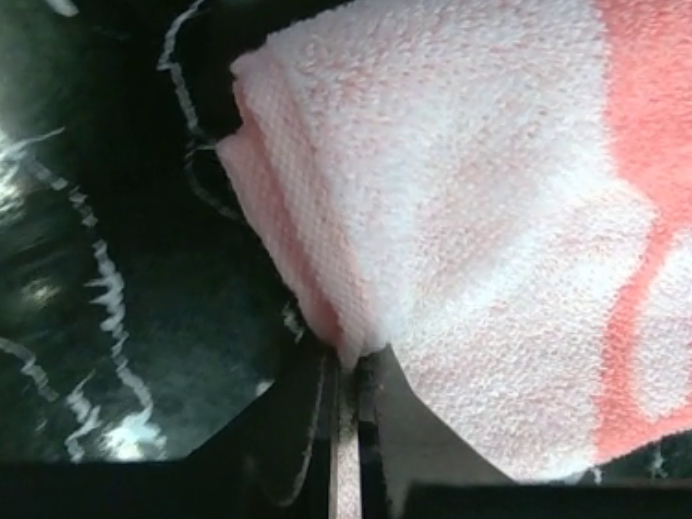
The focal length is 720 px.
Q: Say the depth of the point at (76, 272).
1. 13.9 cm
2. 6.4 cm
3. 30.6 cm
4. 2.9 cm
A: 1
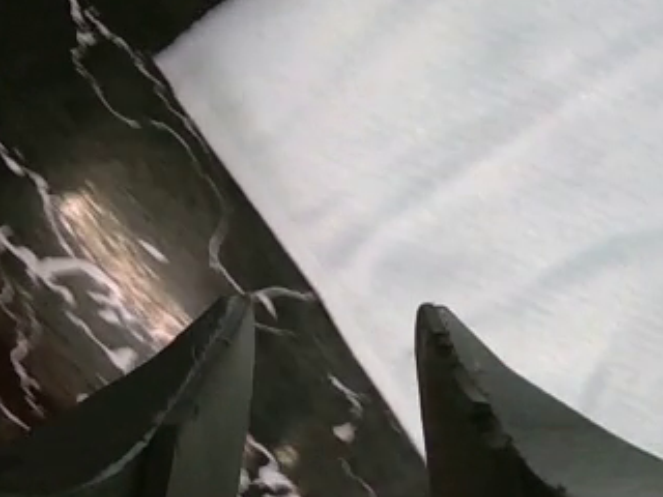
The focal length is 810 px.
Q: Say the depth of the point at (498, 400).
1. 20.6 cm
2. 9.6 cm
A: 2
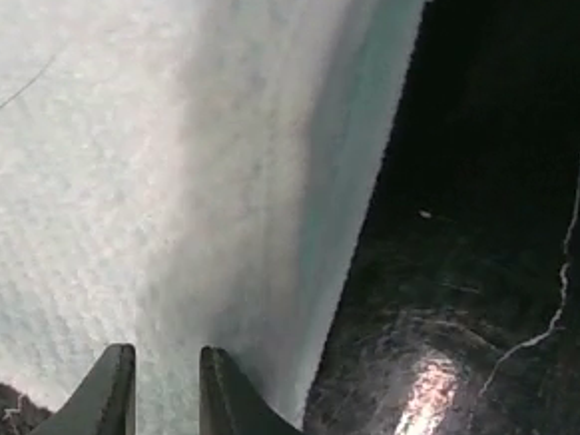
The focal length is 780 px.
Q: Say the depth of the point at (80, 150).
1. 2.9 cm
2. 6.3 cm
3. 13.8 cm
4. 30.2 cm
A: 3
